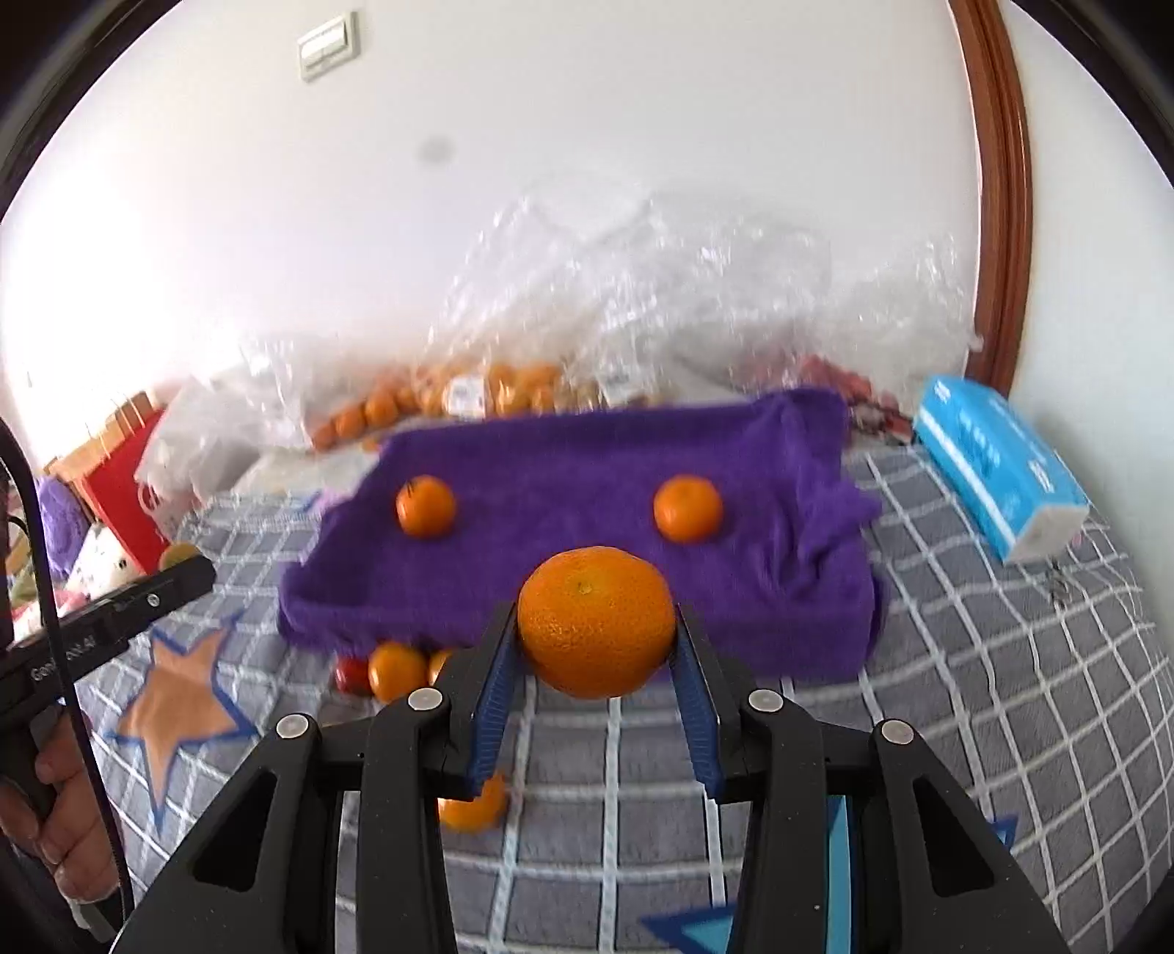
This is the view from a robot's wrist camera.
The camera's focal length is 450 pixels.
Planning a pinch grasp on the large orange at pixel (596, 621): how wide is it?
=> 1.5 in
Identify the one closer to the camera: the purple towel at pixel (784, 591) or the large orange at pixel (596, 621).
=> the large orange
